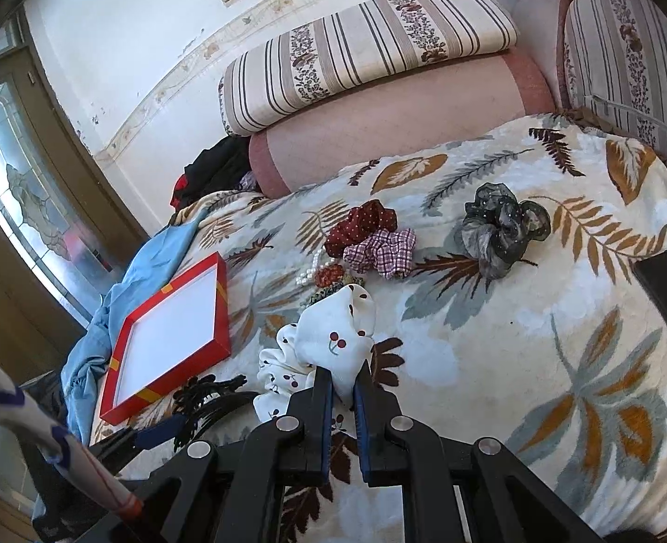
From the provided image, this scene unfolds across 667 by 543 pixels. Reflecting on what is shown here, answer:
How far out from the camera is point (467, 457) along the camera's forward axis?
5.9cm

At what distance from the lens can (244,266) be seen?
1.542 ft

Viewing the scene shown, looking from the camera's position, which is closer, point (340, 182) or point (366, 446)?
point (366, 446)

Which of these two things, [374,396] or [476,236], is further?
[476,236]

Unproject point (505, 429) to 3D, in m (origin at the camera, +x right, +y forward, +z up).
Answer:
(0.111, 0.138, -0.099)

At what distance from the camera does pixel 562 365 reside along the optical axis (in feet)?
0.473

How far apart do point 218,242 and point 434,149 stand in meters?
0.520

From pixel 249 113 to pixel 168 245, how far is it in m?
0.453

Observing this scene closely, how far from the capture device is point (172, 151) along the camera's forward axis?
101.4 centimetres

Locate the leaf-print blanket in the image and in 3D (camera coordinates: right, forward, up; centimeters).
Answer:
(528, 344), at (14.6, 17.2, -5.1)

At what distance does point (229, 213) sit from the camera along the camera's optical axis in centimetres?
73.6

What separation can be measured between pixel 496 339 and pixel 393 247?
0.142m

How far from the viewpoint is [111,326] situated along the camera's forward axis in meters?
0.503

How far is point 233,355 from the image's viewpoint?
0.312 m

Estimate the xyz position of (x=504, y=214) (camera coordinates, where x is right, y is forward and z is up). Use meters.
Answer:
(0.152, 0.220, 0.054)

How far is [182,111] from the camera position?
0.886 meters

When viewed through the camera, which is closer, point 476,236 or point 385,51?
point 476,236

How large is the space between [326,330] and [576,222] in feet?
0.976
